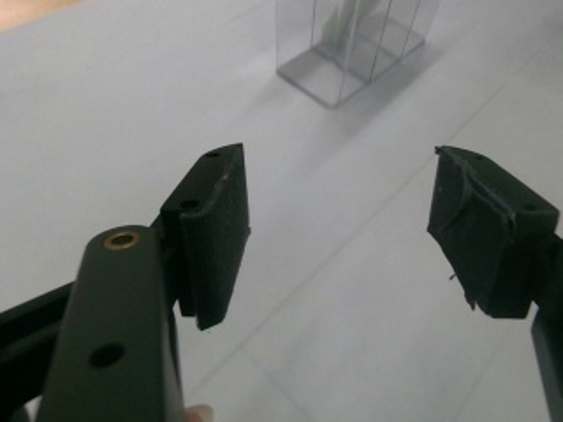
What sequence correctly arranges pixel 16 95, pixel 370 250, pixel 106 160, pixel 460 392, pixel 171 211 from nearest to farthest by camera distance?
pixel 171 211, pixel 460 392, pixel 370 250, pixel 106 160, pixel 16 95

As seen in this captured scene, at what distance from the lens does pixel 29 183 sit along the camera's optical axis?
0.227 meters

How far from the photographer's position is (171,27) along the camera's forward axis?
1.025 feet

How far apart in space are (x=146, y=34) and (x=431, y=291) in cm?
28.0

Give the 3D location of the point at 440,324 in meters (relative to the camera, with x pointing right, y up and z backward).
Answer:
(0.080, -0.057, -0.186)

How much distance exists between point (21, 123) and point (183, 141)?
0.101m

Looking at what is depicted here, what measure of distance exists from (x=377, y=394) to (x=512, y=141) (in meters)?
0.199

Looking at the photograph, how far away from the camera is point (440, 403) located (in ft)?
0.544

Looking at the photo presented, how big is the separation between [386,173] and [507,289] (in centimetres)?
16.2

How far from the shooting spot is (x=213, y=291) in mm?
88

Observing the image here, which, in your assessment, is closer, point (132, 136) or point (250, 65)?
point (132, 136)

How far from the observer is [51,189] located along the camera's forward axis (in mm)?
226

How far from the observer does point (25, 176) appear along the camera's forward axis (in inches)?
9.06

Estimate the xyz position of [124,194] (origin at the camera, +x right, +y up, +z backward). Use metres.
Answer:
(-0.089, 0.009, -0.225)

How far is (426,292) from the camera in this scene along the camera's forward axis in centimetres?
19.5

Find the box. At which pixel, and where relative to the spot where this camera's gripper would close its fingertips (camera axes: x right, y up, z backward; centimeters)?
(347, 44), offset (2.6, 9.6, -12.0)

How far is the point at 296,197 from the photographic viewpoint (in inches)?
8.90

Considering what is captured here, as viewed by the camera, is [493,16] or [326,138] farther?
[493,16]
